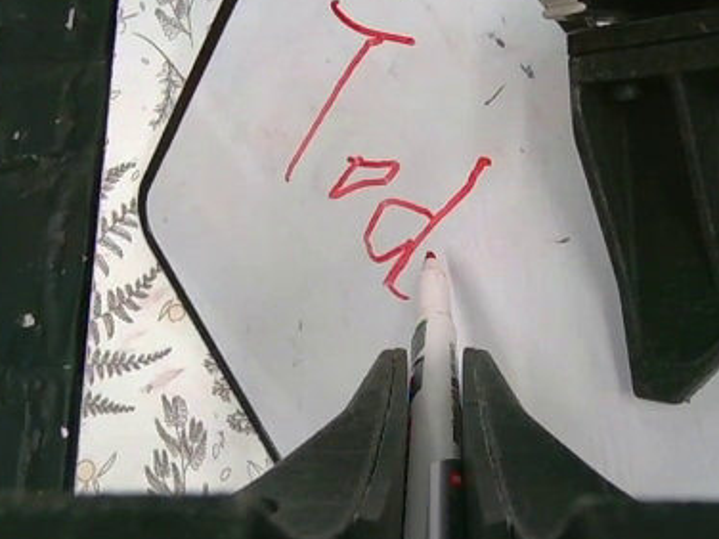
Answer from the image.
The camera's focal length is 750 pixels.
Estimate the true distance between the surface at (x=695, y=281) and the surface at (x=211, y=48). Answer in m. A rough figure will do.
about 0.19 m
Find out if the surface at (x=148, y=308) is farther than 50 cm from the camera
no
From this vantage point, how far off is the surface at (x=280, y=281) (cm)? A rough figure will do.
about 27 cm
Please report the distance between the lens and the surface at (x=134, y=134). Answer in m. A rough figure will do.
about 0.36 m
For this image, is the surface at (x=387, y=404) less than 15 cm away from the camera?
yes
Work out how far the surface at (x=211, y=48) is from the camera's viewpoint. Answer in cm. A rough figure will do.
about 27 cm
